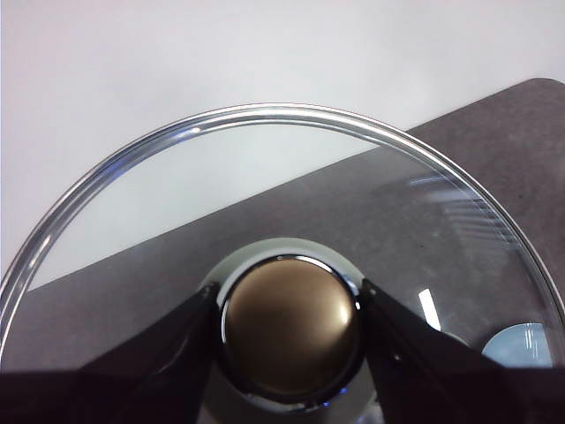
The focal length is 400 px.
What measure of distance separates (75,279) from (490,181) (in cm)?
81.7

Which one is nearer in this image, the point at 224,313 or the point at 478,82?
the point at 224,313

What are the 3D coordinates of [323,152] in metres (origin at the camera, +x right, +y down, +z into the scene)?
(0.063, -0.110, 0.734)

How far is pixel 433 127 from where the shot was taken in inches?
37.43

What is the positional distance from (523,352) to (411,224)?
0.809ft

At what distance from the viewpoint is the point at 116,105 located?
0.641 metres

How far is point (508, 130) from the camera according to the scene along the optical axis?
35.73 inches

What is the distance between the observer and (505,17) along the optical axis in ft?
2.677

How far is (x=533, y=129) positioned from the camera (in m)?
0.898

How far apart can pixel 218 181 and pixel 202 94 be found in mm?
152

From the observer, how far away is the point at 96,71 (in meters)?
0.602

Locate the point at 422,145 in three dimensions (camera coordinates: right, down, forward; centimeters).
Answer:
(5.9, -3.0, 17.9)

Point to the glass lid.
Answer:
(167,203)

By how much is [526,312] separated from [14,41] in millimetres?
809

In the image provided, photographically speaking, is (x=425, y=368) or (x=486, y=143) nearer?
(x=425, y=368)

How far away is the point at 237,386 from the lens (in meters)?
0.105

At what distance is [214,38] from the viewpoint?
2.087 feet

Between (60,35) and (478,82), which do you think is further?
(478,82)
